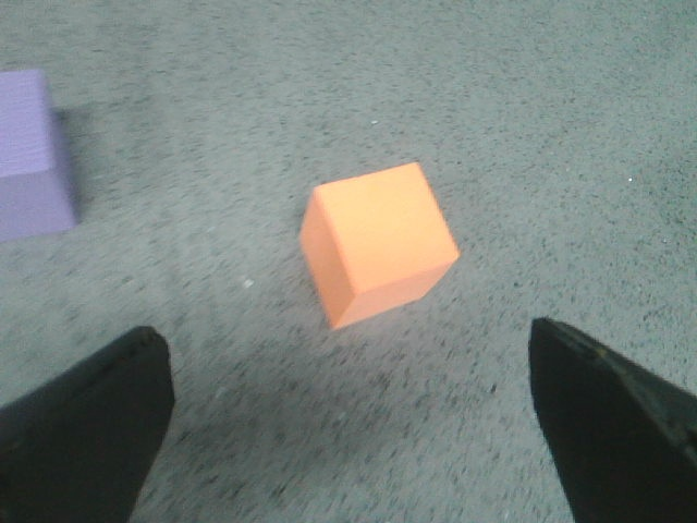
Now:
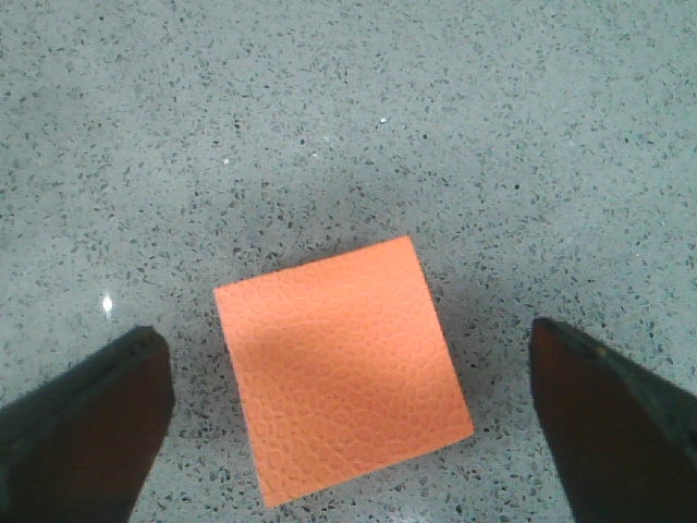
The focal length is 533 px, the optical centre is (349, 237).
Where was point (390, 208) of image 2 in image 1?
hidden
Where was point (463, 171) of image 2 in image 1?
[422, 152]
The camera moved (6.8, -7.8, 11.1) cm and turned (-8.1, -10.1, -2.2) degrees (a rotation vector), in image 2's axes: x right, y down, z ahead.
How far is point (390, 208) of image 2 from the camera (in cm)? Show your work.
In image 1: hidden, so can't triangulate
Depth by eye ≈ 22.7 cm
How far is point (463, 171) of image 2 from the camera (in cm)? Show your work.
In image 1: (422, 152)
Lens distortion: small
Without the rotation = (422, 152) rotated by (8.1, 10.1, 2.2) degrees = (531, 72)
Shift in y = 72 − 171 = -99 px
Pixels from centre = 72 − 237 = -165 px
Depth = (focal length × move down − pixels from centre × move ahead) ÷ shift = (533 × (-7.8) − (-165) × 11.1) ÷ (-99) = (-4157.4 − (-1831.5)) ÷ (-99) = -2325.9 ÷ (-99) = 23.5 cm
